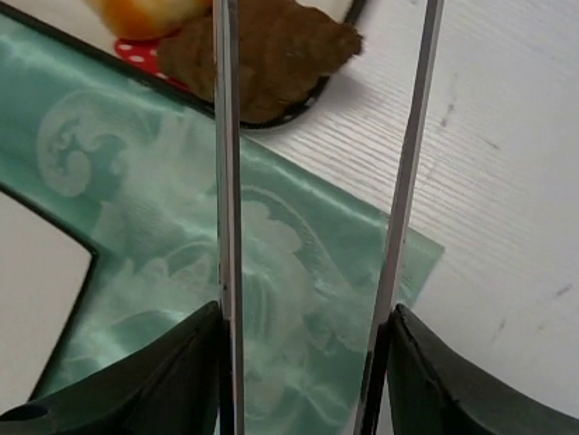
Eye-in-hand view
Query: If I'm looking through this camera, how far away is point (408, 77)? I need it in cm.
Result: 33.0 centimeters
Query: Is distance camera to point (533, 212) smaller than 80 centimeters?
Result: Yep
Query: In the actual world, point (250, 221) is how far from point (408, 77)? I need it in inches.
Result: 5.0 inches
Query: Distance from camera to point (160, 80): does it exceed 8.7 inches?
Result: Yep
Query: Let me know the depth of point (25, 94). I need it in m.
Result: 0.352 meters
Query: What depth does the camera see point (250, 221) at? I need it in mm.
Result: 335 millimeters
